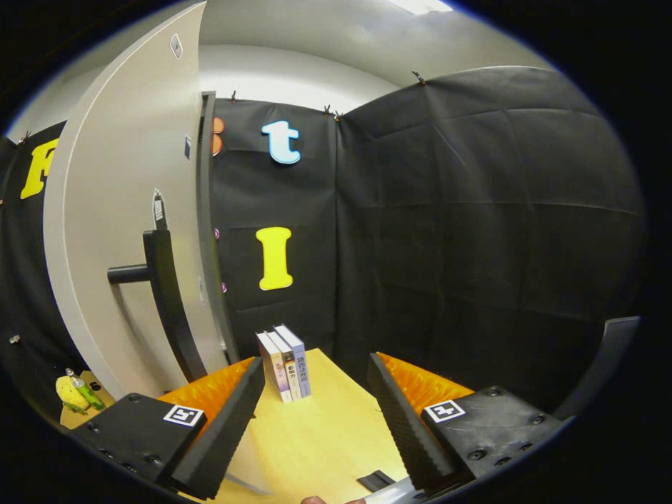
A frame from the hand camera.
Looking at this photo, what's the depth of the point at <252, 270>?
35 inches.
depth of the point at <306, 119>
37 inches.
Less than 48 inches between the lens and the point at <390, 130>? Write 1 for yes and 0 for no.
1
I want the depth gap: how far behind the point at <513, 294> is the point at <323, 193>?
22 inches.
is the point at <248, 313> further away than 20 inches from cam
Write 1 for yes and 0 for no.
1
